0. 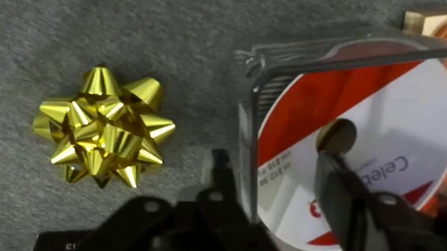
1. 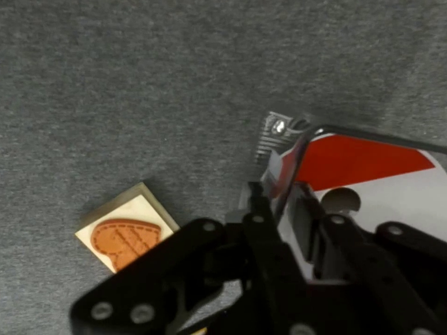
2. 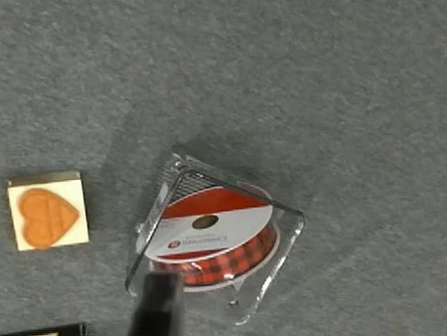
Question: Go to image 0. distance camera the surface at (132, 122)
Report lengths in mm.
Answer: Approximately 217 millimeters.

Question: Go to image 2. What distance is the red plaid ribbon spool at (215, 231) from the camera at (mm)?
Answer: The red plaid ribbon spool at (215, 231) sits about 505 millimeters away.

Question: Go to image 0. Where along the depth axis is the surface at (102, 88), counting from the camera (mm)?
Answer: Its depth is about 210 millimeters.

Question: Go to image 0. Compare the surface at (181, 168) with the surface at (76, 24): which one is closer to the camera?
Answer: Looks like the surface at (76, 24).

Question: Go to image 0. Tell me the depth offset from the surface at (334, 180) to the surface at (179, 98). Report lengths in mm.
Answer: It's 81 millimeters farther away.

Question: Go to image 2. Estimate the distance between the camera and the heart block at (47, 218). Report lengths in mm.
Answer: The camera is 533 millimeters from the heart block at (47, 218).

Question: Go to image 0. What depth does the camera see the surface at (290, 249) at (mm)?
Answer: Close to 190 millimeters.

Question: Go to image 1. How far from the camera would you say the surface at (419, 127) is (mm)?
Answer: Depth: 235 millimeters.

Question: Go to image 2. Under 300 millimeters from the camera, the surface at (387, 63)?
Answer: no

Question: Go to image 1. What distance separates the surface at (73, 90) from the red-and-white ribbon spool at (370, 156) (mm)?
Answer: The distance is about 161 millimeters.

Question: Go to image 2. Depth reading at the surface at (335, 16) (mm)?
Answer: Roughly 547 millimeters.

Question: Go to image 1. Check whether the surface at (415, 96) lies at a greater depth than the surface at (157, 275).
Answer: yes

